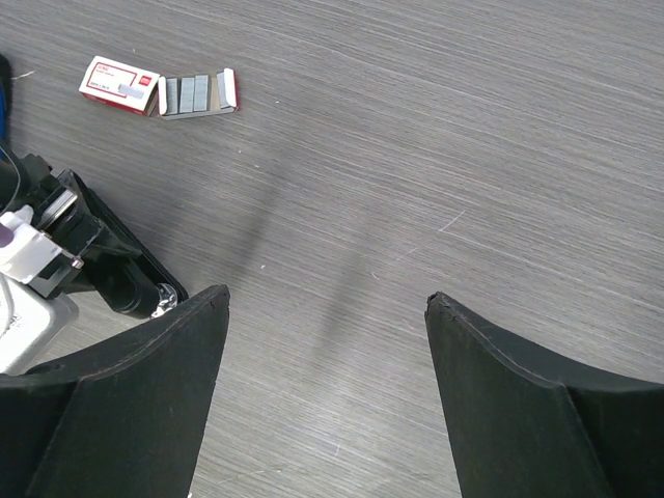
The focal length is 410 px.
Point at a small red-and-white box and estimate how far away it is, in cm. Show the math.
Position in the image: (126, 87)
Endpoints: (85, 75), (155, 96)
Size in the image = √((155 − 85)² + (96 − 75)²) = 73 px
Actual size ≈ 7.0 cm
Depth = focal length × actual size ÷ size in the image = 410 × 7.0 ÷ 73 = 39.3 cm
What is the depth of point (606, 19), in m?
0.370
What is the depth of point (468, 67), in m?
0.370
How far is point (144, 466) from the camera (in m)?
0.085
